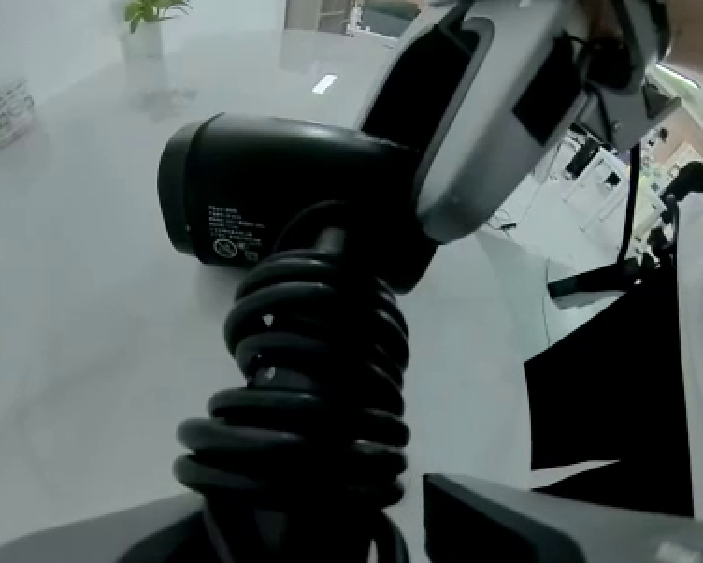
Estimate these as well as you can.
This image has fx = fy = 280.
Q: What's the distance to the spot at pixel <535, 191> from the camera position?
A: Estimated at 2.166 m.
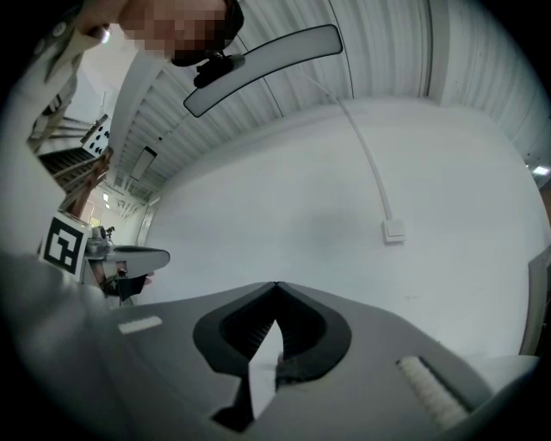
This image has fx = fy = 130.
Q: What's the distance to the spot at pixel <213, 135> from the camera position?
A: Estimated at 1.402 m.
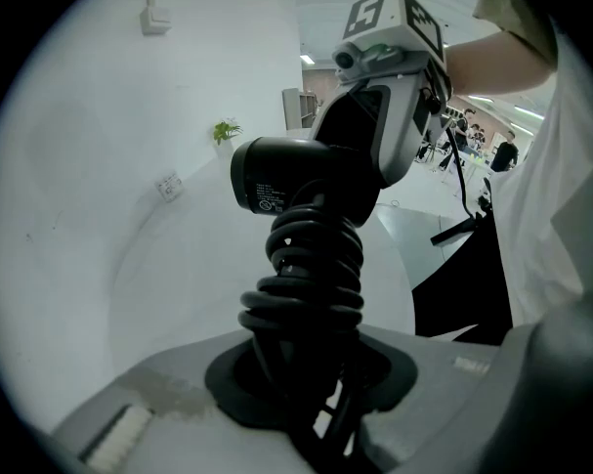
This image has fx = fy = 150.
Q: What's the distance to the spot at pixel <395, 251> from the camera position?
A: Estimated at 0.187 m.
